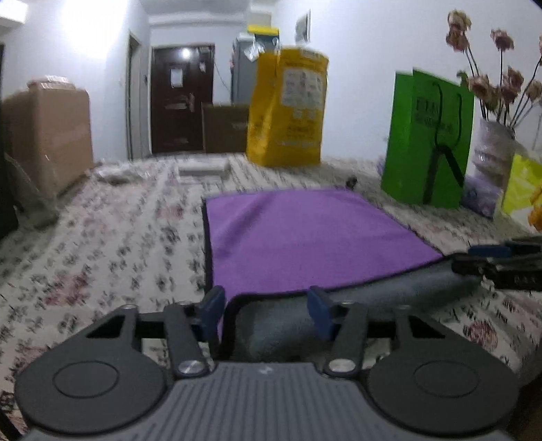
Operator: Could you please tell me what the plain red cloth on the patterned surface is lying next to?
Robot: The cloth is actually purple, not red.
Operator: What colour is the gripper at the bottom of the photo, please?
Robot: Black
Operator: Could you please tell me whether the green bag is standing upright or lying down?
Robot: The green bag is standing upright.
Operator: Depth to the green paper bag at (428, 139), please.
Robot: 425 mm
Operator: Who's farther from the camera here, the purple towel at (303, 236) or the yellow bag at (290, 105)?
Robot: the yellow bag
